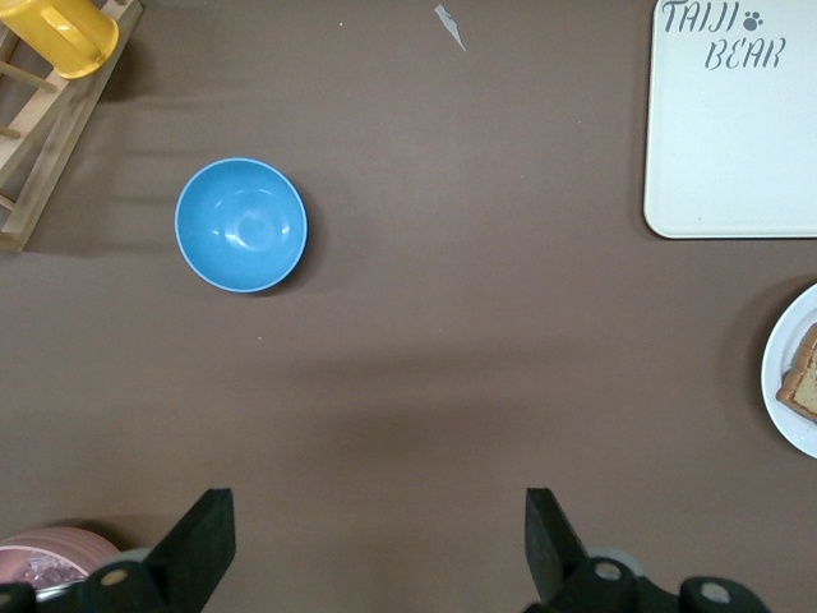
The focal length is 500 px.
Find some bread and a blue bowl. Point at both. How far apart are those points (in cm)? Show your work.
Bread: pixel (798, 392), depth ≈ 52.6 cm
Blue bowl: pixel (239, 211), depth ≈ 52.8 cm
Difference in the image plane ≈ 63.0 cm
Depth difference = 52.8 - 52.6 = 0.2 cm
Distance = √(difference in the image plane² + depth difference²) = √(63.0² + 0.2²) = 63.0 cm
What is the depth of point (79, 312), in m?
0.556
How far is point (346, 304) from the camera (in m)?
0.553
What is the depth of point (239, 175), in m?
0.506
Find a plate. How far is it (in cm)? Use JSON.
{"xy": [798, 318], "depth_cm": 53.5}
